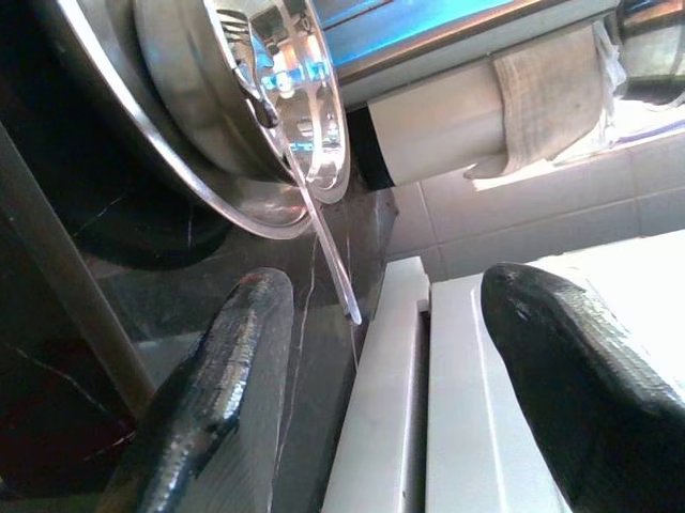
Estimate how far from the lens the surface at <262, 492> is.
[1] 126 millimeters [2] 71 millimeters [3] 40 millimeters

2

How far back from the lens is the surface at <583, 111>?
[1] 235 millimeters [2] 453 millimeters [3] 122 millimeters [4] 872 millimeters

2

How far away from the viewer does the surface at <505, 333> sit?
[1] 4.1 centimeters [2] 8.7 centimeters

2

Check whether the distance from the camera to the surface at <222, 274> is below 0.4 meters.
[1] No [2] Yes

2

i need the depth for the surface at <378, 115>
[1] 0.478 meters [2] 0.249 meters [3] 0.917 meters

1

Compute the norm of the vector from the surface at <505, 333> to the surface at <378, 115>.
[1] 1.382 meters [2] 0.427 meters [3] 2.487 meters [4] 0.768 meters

2

